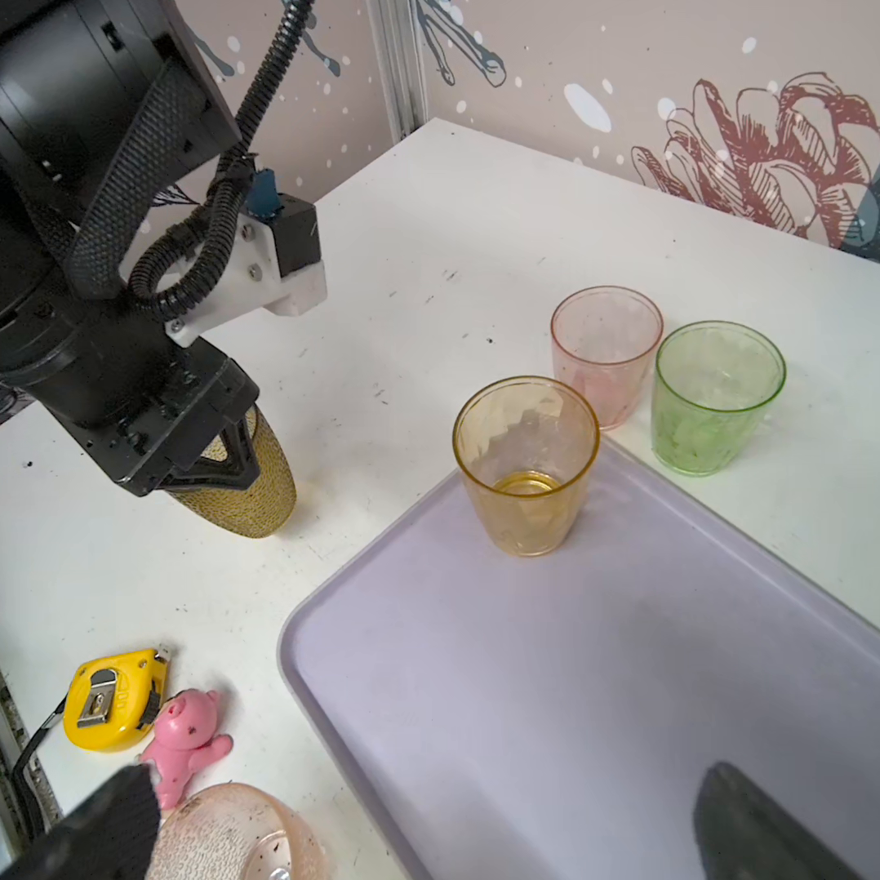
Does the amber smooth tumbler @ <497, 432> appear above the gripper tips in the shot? Yes.
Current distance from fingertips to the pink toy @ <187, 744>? The gap is 28.4 centimetres.
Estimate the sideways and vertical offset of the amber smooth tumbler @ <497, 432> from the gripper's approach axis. Move 5.2 centimetres right and 5.5 centimetres down.
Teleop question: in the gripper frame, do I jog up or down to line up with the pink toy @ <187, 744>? Go down.
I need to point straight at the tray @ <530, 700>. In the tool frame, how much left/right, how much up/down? It's 6.4 centimetres right and 17.1 centimetres down in the gripper's frame.
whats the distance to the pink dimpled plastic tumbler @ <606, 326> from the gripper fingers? Close to 37.9 centimetres.
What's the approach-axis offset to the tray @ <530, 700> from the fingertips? Approx. 17.3 centimetres.
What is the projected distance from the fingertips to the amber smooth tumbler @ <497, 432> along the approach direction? It's 28.2 centimetres.
